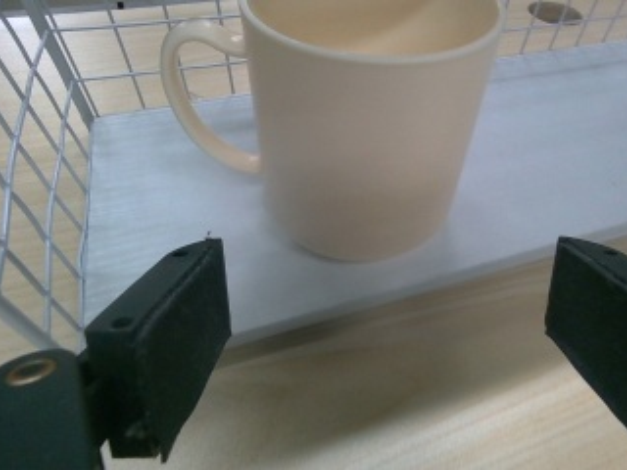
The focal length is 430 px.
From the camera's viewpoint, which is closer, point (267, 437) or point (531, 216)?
point (267, 437)

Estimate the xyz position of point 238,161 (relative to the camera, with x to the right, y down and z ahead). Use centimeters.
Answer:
(-3.2, -3.1, 18.4)

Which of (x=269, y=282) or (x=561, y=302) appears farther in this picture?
(x=269, y=282)

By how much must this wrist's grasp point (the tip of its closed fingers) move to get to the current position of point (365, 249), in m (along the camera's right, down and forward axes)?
(0.002, -0.002, 0.057)

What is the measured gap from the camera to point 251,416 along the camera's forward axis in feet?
0.508

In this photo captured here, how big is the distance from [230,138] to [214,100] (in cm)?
3.8

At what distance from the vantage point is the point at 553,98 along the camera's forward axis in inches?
10.00

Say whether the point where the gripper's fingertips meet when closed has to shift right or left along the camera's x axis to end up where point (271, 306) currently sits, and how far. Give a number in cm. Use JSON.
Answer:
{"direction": "left", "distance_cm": 3.5}

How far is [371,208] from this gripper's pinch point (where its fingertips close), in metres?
0.042

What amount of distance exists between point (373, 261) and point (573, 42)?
0.912ft

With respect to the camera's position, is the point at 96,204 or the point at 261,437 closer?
the point at 261,437

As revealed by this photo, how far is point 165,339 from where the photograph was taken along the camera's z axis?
7.2 cm

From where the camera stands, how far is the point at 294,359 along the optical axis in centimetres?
16.8

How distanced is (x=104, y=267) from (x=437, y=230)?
14.2 centimetres

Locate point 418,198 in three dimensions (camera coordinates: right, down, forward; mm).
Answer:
(38, -13, 153)

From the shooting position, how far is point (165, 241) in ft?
0.616

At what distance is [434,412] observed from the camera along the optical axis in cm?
15.4

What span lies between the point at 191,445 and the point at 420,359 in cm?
8.9

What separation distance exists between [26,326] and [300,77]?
0.104 metres

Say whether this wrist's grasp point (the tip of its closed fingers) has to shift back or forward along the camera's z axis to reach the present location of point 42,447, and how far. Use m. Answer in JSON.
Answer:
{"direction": "back", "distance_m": 0.061}

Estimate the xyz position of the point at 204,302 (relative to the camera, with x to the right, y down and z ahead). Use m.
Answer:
(-0.021, 0.014, 0.087)

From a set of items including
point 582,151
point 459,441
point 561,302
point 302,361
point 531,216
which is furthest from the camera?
point 582,151

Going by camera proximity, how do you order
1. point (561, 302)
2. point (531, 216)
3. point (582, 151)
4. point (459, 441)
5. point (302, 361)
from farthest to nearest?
point (582, 151) → point (531, 216) → point (302, 361) → point (459, 441) → point (561, 302)

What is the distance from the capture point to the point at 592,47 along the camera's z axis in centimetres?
29.5

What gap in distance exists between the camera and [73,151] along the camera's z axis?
0.823 ft

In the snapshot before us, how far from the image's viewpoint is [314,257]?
18.2 cm

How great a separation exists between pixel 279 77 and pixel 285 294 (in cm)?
8.3
